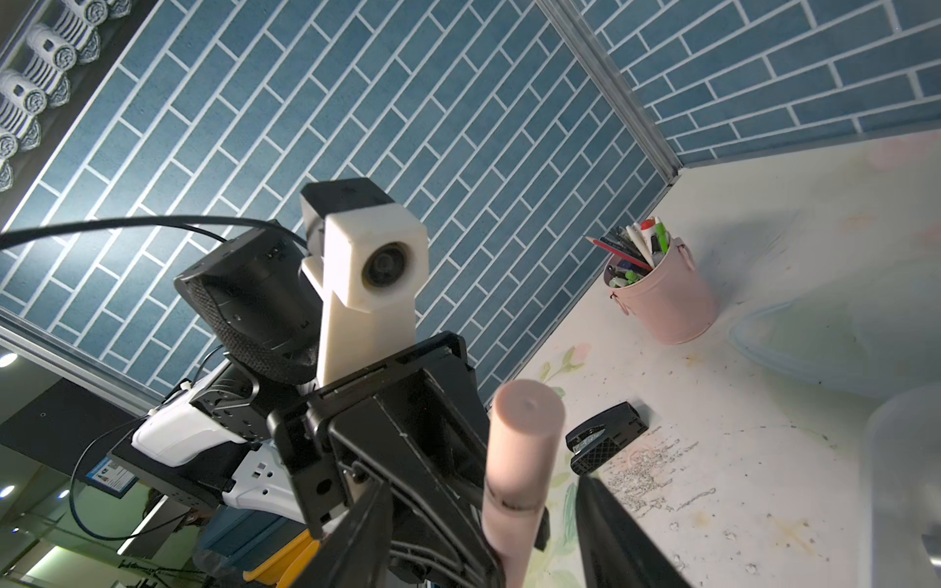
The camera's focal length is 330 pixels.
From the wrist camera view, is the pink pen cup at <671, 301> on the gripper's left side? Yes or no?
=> No
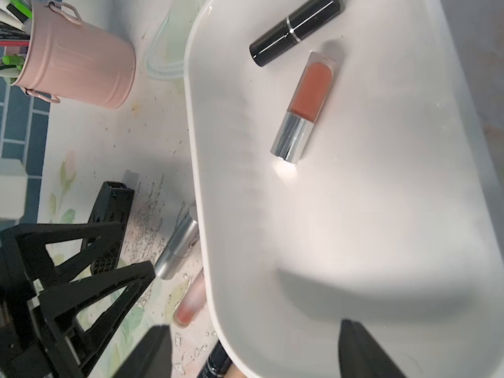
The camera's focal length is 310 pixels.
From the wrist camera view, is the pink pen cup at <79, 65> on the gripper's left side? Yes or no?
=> Yes
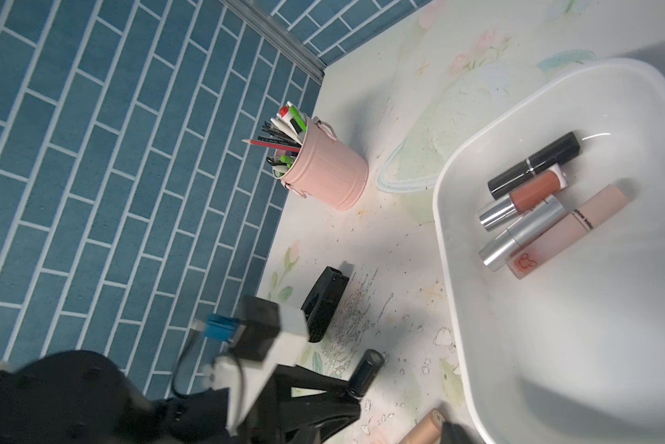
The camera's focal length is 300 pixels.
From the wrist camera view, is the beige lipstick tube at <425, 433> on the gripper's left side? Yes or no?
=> No
